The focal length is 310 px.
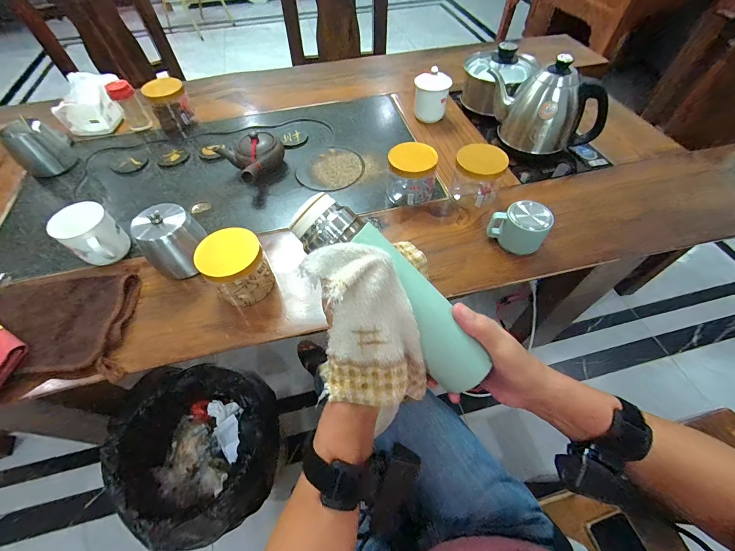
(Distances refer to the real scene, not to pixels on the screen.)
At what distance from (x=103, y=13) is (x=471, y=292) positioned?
1.625m

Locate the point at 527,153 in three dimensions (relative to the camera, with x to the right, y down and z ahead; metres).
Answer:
(0.319, -0.243, 0.622)

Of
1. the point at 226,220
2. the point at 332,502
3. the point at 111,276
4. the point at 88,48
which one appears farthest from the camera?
the point at 88,48

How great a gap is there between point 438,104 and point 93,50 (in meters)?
1.376

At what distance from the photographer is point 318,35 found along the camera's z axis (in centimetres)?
126.8

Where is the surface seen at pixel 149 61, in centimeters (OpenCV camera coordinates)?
(-90.5, -88.6, 129.5)

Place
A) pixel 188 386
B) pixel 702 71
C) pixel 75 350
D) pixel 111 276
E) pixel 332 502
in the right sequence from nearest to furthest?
pixel 332 502, pixel 75 350, pixel 111 276, pixel 188 386, pixel 702 71

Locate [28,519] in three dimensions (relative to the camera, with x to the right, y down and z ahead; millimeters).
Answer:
(-931, 672, 858)

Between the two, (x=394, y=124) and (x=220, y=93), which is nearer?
(x=394, y=124)

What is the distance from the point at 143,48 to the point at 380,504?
68.87 inches

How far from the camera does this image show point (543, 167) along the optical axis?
636 mm

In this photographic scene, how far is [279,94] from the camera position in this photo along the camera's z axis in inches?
31.68

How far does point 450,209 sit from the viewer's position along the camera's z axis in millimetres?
560

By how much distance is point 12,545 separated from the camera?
2.711ft

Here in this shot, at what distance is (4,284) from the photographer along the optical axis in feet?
1.527

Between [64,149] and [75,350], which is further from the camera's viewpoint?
[64,149]

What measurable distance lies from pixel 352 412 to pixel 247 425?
0.503m

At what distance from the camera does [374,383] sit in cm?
26.5

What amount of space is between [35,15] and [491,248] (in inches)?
65.96

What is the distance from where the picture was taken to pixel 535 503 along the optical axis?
1.460ft

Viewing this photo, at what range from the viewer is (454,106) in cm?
74.1

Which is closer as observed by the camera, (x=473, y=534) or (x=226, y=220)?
(x=473, y=534)

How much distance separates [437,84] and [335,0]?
0.867m
